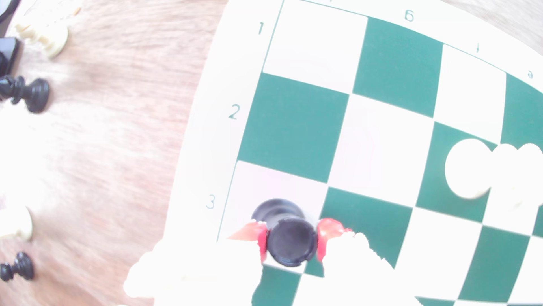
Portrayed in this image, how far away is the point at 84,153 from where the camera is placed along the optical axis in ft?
0.457

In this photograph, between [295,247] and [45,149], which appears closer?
[295,247]

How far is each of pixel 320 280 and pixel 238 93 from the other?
82 mm

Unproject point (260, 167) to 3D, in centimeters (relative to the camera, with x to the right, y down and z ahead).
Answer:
(-1.0, 0.3, 13.5)

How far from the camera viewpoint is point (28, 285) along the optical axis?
14.1 cm

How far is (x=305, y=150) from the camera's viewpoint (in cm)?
13.4

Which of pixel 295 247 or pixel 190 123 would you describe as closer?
pixel 295 247

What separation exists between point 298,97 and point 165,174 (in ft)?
0.206

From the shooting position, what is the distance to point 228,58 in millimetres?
136

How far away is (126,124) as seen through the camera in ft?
0.453

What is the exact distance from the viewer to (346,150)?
0.133 metres

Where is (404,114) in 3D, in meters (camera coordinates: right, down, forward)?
(0.048, -0.018, 0.132)

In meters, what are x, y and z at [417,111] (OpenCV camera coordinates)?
(0.053, -0.020, 0.132)

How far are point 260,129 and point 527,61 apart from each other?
140 mm

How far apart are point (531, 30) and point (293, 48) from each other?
5.32 inches

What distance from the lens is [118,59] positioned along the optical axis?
0.139 m

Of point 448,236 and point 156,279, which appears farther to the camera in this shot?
point 448,236

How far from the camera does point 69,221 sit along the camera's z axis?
139 millimetres

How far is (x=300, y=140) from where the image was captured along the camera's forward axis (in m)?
0.134

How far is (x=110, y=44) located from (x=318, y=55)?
0.098m

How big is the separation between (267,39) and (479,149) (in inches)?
3.87
